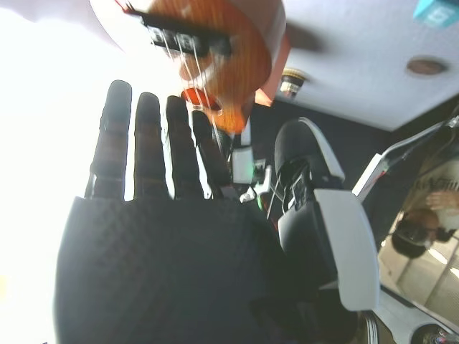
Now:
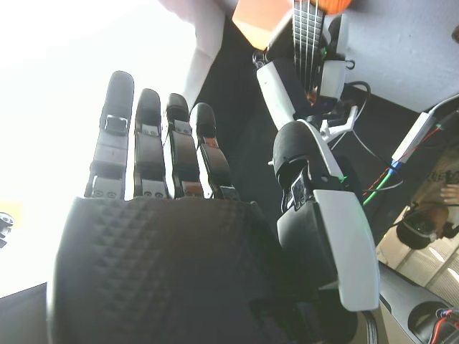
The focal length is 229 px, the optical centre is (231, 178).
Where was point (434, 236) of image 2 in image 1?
[428, 243]
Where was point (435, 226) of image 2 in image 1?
[428, 233]
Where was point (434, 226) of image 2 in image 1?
[426, 233]
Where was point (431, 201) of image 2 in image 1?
[419, 208]
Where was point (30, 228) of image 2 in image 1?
[15, 300]
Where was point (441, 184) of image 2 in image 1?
[426, 192]
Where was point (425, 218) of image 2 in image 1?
[417, 225]
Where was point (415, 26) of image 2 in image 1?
[371, 62]
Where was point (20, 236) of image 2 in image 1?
[5, 310]
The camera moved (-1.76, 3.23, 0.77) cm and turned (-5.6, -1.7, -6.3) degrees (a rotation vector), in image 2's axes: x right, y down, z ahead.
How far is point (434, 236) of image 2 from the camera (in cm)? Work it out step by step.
Match in image 1: (428, 243)
Lens distortion: too large to triangulate
Depth by eye ≈ 86.4 cm
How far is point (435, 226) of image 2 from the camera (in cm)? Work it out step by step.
Match in image 1: (428, 233)
Lens distortion: too large to triangulate
Depth by eye ≈ 86.2 cm
